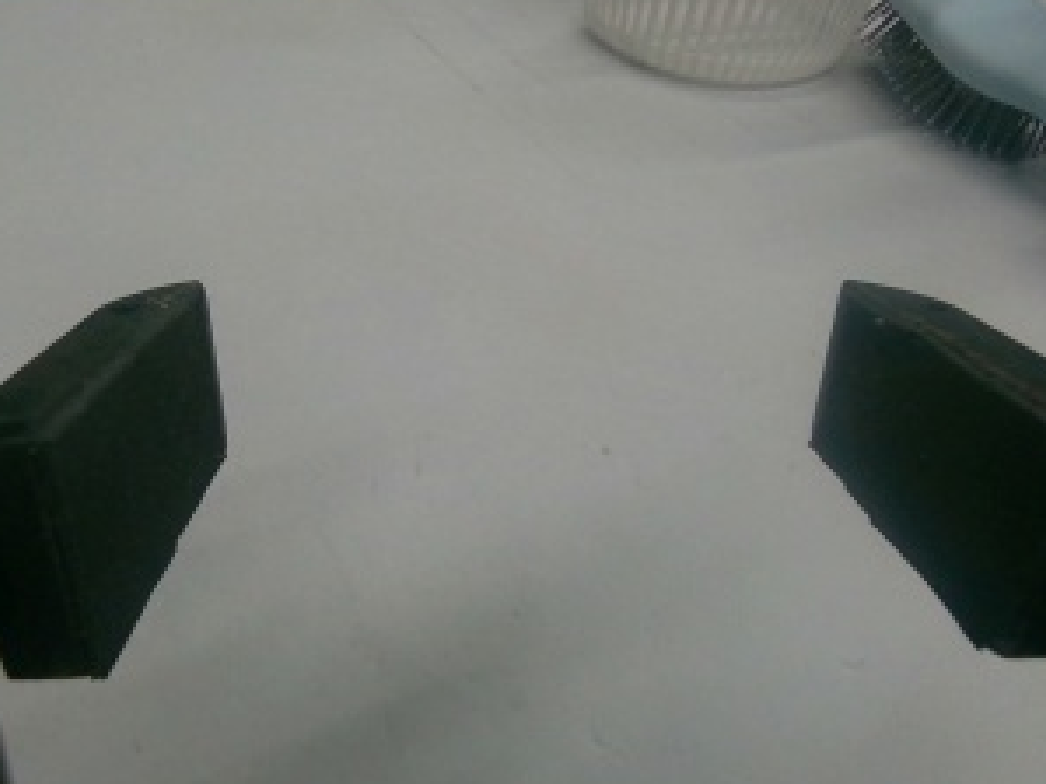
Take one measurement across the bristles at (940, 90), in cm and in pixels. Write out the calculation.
Actual span ≈ 8.8 cm
Endpoints: (866, 32), (1028, 160)
Apparent span = √((1028 − 866)² + (160 − 32)²) = 206 px
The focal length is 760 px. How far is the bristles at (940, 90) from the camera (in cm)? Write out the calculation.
Depth = focal length × actual span / apparent span = 760 × 8.8 / 206 = 32.5 cm
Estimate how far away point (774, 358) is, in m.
0.201
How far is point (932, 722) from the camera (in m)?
0.134
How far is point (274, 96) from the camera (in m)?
0.270
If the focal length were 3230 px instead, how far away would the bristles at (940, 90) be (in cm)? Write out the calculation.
Depth = focal length × actual span / apparent span = 3230 × 8.8 / 206 = 138.0 cm
